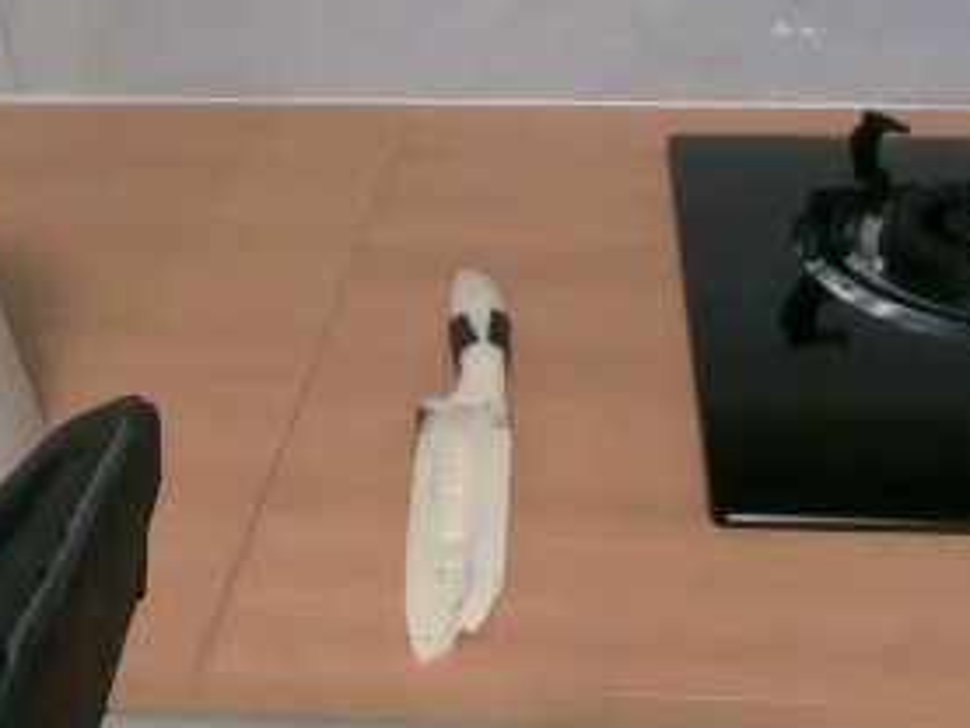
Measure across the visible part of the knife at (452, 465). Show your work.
Real span ≈ 4.1 cm
Endpoints: (414, 463), (508, 468)
Apparent span = √((508 − 414)² + (468 − 463)²) = 94 px
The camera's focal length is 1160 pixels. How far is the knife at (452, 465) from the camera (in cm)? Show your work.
Distance from the camera = focal length × real span / apparent span = 1160 × 4.1 / 94 = 50.6 cm
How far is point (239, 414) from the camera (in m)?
0.552
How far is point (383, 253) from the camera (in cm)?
67.7
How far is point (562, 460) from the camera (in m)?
0.520
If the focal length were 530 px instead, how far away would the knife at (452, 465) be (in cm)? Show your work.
Distance from the camera = focal length × real span / apparent span = 530 × 4.1 / 94 = 23.1 cm
